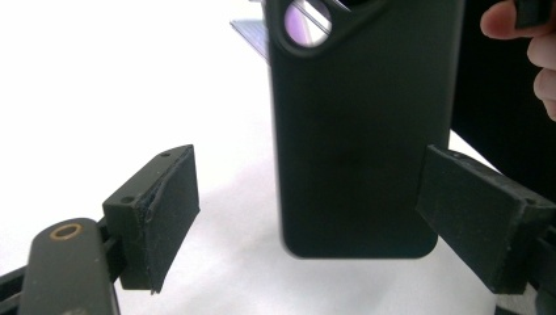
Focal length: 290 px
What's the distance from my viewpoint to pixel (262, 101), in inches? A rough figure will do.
approximately 11 inches

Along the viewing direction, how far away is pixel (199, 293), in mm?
approximately 156 millimetres

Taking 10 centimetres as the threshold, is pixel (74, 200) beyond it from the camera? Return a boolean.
true

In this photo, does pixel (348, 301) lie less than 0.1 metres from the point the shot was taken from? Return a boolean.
false

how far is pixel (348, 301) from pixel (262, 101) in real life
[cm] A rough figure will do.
approximately 19 centimetres

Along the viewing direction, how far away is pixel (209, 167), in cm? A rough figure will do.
approximately 21 centimetres

